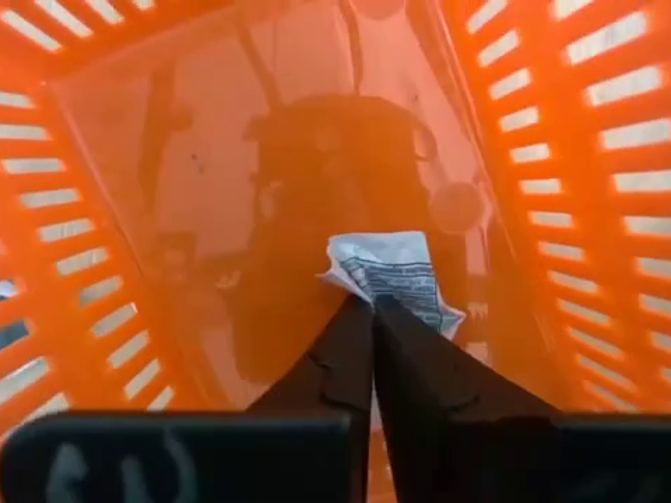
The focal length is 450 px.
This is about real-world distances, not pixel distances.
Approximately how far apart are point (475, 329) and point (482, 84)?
0.220 ft

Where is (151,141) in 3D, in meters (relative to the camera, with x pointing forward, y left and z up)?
(0.124, 0.051, 0.030)

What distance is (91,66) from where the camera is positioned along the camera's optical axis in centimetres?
12.2

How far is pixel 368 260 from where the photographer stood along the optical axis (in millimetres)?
114

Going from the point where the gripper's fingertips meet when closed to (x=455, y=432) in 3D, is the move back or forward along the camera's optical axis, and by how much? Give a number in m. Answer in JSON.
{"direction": "back", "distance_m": 0.055}

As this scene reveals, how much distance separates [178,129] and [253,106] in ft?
0.07

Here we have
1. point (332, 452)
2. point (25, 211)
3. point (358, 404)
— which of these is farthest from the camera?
point (25, 211)

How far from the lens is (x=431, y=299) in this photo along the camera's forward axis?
11.7 centimetres

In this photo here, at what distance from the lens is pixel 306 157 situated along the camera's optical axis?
126 millimetres

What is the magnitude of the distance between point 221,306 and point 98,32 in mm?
81

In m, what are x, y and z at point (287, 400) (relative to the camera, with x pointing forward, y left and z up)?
(0.062, 0.007, -0.020)

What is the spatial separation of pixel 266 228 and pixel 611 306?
0.09 meters

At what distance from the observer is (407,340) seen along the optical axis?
0.265 ft

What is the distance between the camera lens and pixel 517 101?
11.4cm

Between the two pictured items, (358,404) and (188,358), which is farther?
(188,358)

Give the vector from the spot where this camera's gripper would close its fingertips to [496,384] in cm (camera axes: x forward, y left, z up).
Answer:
(-4.4, -1.5, 0.0)

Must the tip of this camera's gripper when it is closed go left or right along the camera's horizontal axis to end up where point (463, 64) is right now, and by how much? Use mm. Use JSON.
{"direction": "right", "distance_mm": 26}

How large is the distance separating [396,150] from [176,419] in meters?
0.10

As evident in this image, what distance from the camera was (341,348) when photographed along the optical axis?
7.8cm

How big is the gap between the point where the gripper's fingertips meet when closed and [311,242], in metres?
0.03

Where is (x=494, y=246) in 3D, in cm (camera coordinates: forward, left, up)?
(13.0, -4.5, 0.1)

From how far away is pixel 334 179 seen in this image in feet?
0.42

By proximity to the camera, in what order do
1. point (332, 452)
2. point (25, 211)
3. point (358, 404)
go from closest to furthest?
point (332, 452)
point (358, 404)
point (25, 211)

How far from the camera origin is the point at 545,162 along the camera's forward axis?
11.4 centimetres

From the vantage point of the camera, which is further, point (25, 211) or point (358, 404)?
point (25, 211)

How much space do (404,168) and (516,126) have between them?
0.099ft

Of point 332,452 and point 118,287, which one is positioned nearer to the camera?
point 332,452
